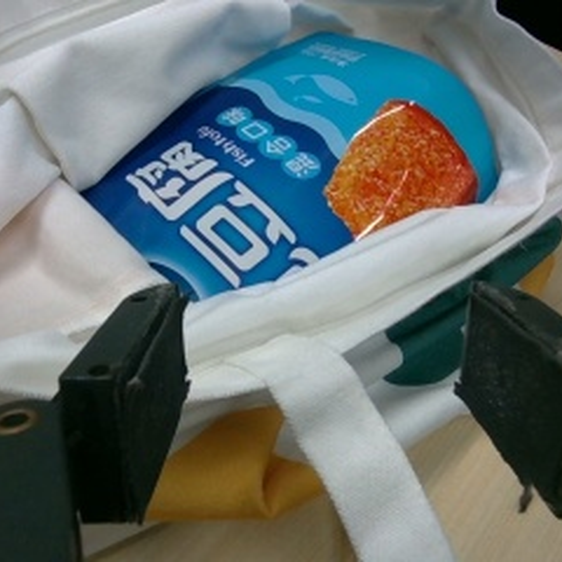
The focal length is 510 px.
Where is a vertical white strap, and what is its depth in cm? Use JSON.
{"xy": [350, 446], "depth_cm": 13.0}
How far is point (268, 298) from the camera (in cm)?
16.4
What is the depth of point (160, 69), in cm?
23.6
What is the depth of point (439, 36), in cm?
28.9
